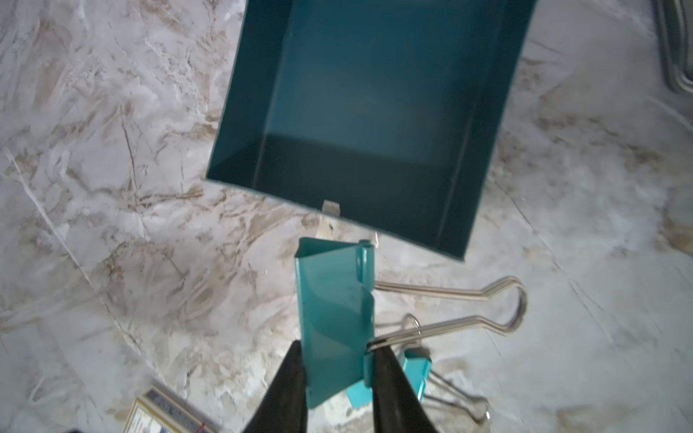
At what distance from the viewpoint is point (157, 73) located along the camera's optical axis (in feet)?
0.845

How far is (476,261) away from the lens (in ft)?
0.652

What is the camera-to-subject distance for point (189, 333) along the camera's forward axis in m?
0.248

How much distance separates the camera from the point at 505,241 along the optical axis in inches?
7.67

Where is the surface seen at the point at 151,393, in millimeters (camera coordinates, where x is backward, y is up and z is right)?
(-248, -170, -195)

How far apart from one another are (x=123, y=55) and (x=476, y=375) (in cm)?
45.7

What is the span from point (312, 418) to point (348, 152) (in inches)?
9.05

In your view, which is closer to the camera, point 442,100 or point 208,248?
point 442,100

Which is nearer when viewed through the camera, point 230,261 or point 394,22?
point 394,22

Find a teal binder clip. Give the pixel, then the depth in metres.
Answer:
[334,318], 0.078 metres

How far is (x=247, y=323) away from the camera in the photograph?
0.236 meters

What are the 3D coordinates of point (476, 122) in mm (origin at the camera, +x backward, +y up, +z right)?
(-192, 69, 107)

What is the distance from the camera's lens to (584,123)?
18.5 cm

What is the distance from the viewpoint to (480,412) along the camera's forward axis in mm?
197

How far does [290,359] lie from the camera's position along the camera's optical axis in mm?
81

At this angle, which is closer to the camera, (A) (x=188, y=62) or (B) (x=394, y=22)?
(B) (x=394, y=22)

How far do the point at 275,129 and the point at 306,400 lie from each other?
0.209m

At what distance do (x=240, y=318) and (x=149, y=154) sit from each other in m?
0.190
